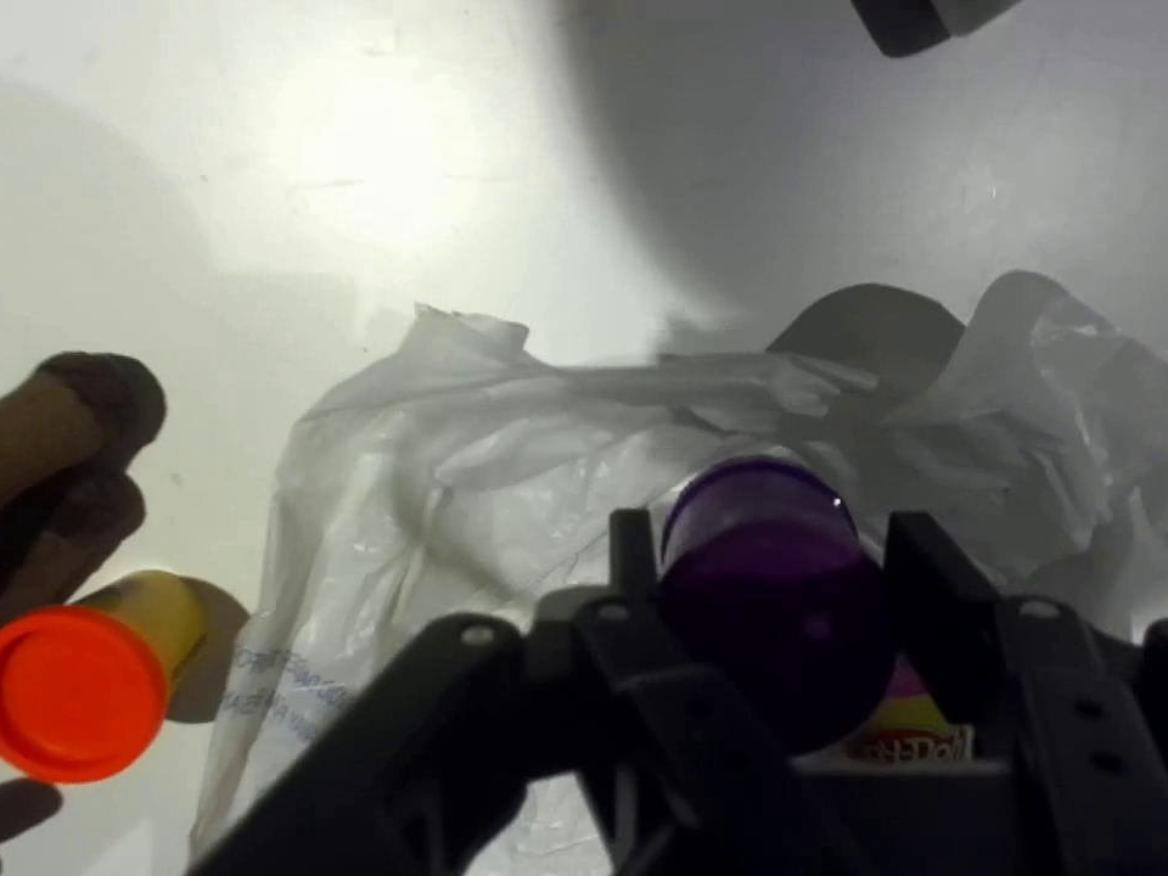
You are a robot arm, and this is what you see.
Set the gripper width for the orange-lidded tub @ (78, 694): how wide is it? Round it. 5cm
